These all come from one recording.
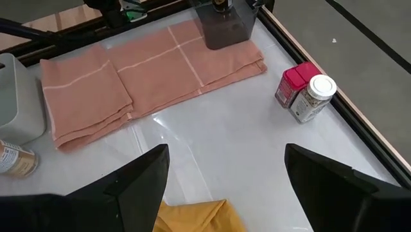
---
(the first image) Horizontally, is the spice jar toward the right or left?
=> Right
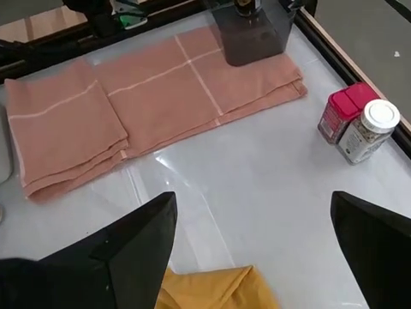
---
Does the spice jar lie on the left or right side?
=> Right
